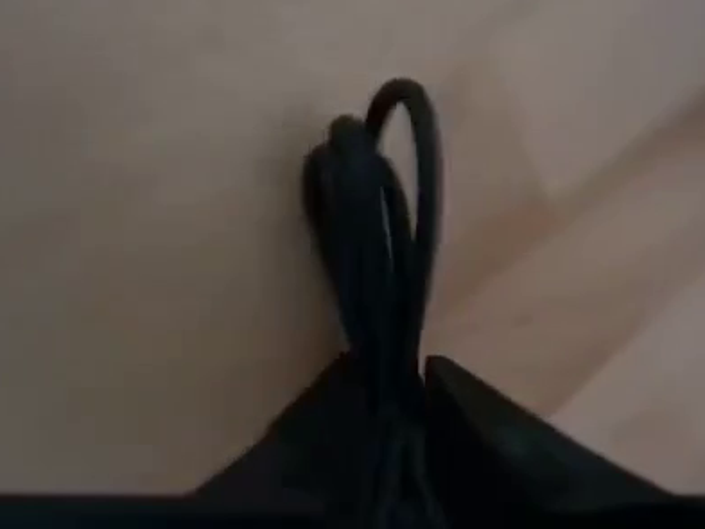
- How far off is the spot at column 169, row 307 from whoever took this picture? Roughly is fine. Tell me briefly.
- It's 4 in away.
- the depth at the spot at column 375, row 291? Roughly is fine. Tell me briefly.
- 4 in.
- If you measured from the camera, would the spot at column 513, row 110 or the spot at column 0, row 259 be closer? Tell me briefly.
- The spot at column 0, row 259 is closer.
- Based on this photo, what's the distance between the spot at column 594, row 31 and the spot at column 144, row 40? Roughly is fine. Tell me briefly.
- Just about 4 in.
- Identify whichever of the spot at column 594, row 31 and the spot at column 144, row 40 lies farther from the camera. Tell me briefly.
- The spot at column 594, row 31 sits farther back.
